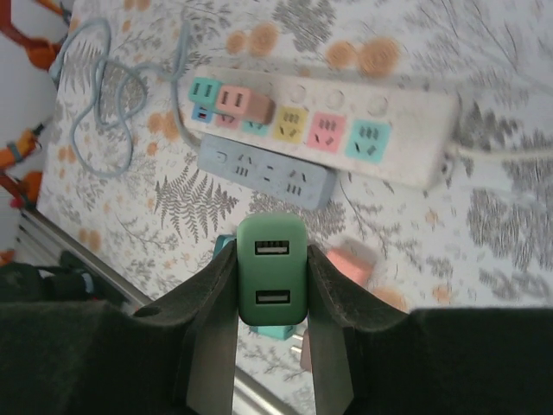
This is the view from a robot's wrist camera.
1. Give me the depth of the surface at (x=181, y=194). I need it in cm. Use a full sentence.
From where the picture was taken, the surface at (x=181, y=194) is about 47.0 cm away.
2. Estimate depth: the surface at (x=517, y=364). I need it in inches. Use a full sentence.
The camera is separated from the surface at (x=517, y=364) by 1.2 in.
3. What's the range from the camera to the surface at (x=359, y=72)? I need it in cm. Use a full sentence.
In camera coordinates, the surface at (x=359, y=72) has a depth of 33.6 cm.
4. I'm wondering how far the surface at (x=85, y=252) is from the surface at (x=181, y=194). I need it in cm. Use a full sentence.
The distance of the surface at (x=181, y=194) from the surface at (x=85, y=252) is about 27.0 cm.
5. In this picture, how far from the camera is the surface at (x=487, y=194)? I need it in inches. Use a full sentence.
The surface at (x=487, y=194) appears at a camera distance of 10.8 in.
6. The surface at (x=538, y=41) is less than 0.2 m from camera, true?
No.
